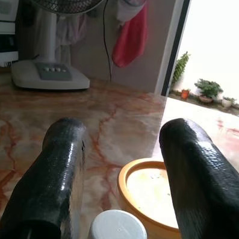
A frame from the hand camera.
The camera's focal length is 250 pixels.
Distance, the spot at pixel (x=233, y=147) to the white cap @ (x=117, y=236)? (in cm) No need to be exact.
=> 53 cm
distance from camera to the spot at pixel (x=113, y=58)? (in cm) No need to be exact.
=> 102 cm
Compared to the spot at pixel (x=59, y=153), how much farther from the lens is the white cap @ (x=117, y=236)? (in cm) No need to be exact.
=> 4 cm
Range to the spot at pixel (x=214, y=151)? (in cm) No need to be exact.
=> 8 cm
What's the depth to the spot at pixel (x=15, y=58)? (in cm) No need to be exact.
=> 115 cm
